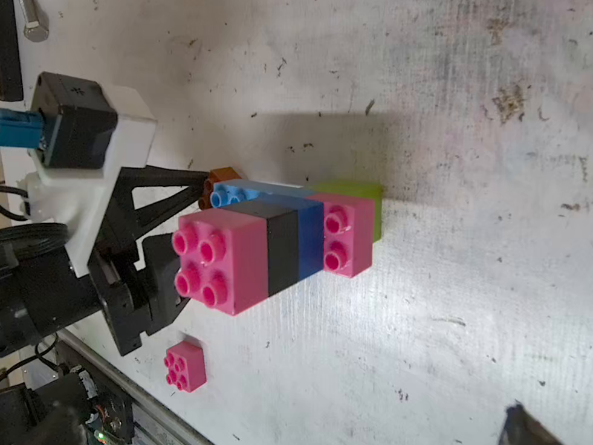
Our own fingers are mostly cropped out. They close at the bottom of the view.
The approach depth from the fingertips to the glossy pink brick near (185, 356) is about 202 mm.
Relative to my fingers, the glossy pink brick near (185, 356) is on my left.
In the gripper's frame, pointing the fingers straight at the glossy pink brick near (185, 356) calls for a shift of 95 mm left and 183 mm down.
